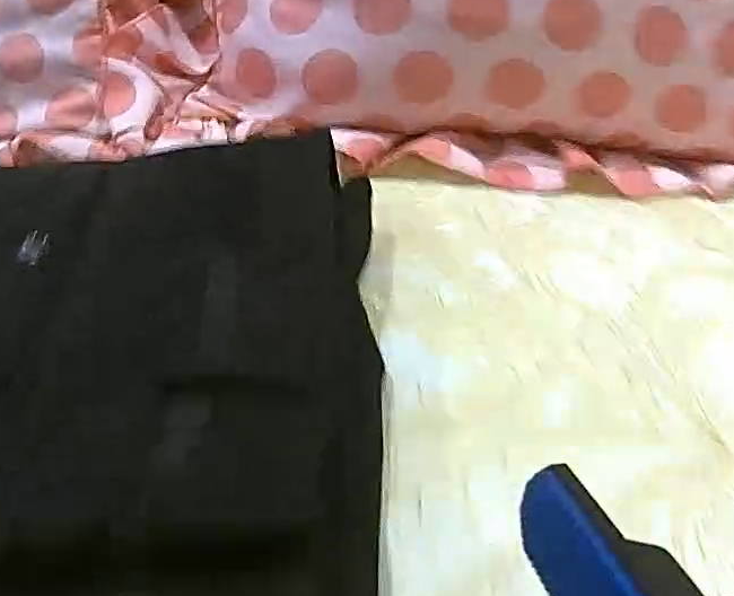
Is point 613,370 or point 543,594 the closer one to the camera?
point 543,594

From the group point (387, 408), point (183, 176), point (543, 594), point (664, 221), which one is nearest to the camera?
point (543, 594)

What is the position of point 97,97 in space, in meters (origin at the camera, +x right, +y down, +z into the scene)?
(-0.136, -0.104, 0.329)

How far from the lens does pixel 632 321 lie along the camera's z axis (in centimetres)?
25.3

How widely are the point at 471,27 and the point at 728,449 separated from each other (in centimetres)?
20.4

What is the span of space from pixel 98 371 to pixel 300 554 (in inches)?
3.49

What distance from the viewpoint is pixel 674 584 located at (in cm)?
8.1

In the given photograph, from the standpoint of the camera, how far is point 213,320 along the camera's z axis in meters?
0.203

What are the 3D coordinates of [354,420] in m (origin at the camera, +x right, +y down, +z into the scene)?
(-0.003, 0.032, 0.183)

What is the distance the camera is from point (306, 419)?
6.63 inches

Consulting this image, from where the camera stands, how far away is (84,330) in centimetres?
20.2

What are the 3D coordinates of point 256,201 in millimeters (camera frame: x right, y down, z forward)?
(-38, -34, 240)

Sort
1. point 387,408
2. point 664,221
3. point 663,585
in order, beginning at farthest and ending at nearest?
point 664,221
point 387,408
point 663,585

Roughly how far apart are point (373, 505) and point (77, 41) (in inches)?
11.12

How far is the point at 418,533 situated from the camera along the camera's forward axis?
0.188 m

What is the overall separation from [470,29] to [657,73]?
93 millimetres

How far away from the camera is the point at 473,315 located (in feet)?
0.840

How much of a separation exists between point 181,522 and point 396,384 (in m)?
0.107

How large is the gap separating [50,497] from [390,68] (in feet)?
0.795

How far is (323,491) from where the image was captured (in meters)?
0.146

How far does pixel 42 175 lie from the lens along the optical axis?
273 mm

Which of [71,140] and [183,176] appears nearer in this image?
[183,176]
